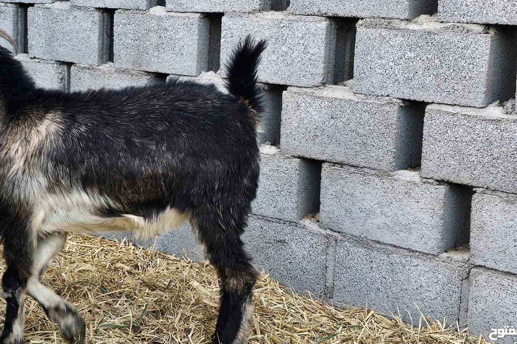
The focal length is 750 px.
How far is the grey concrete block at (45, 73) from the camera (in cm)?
532.4
